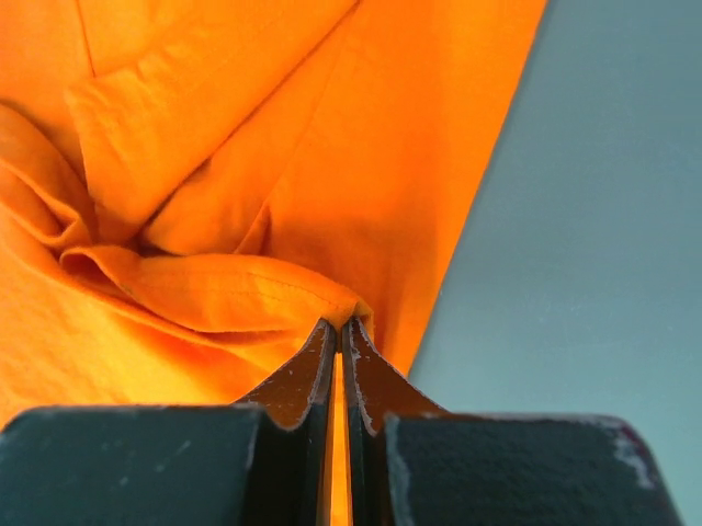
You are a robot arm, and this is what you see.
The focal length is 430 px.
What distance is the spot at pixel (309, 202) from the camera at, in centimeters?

Approximately 17.0 centimeters.

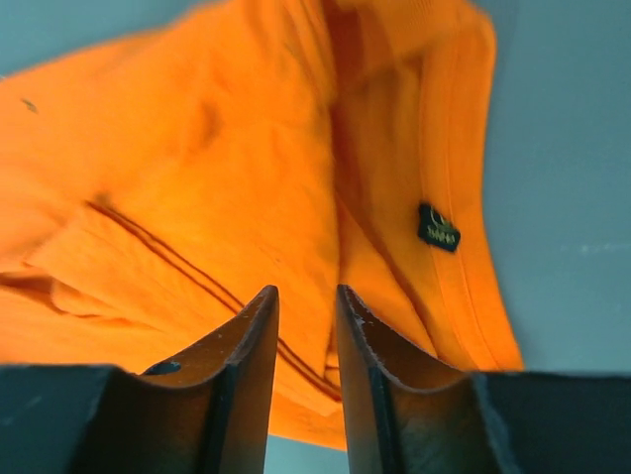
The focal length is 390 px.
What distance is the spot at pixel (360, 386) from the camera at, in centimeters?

Approximately 7.7 centimeters.

